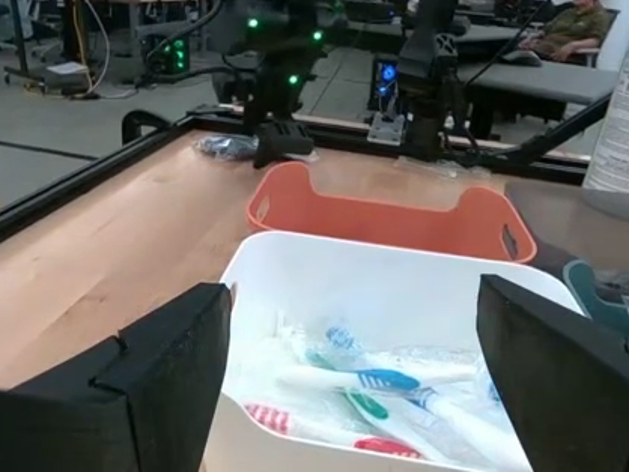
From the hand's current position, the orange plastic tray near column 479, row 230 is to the right.
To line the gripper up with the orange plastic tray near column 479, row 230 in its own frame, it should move 14 cm to the right and 11 cm down.
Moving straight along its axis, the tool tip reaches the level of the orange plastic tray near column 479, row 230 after 30 cm.
